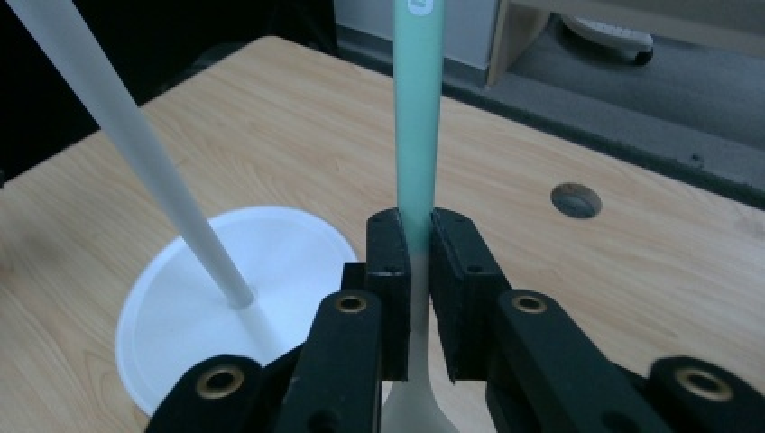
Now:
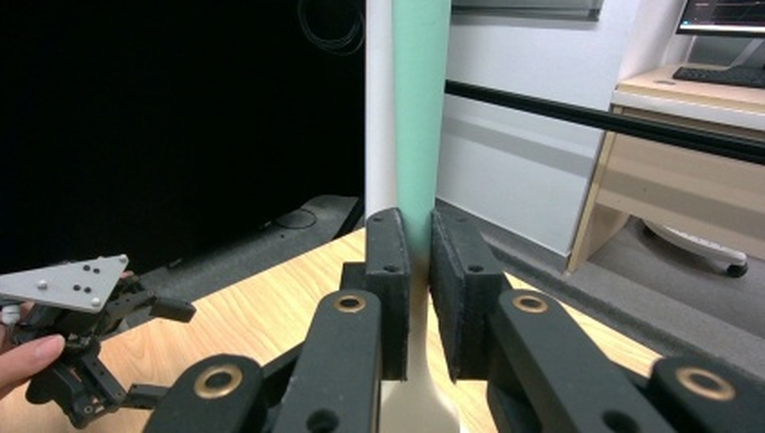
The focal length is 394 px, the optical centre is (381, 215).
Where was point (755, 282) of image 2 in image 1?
[658, 66]
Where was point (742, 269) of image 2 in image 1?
[648, 55]
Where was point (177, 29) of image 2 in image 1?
out of view
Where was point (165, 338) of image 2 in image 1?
[3, 205]
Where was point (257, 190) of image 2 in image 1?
[133, 49]
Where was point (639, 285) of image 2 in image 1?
[554, 88]
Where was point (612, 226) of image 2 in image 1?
[531, 30]
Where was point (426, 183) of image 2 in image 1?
moved
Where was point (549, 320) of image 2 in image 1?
on the gripper
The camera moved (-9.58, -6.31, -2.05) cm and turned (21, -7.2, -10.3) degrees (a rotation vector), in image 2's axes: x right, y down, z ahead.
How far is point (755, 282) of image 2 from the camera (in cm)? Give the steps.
In image 1: (658, 66)
Lens distortion: small
Without the rotation = (658, 66) rotated by (-21, 7.2, 10.3) degrees = (734, 267)
Disparity in x = 734 - 755 = -21 px
Pixels from centre = 734 - 381 = 353 px
Depth = (focal length * move right - pixels from centre * move ahead) / disparity = (394 * (-9.58) - 353 * (-2.05)) / (-21) = (-3774.52 - (-723.65)) / (-21) = -3050.87 / (-21) = 145.3 cm
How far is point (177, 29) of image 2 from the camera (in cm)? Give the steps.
In image 1: out of view, so can't triangulate
Depth ≈ 119.4 cm
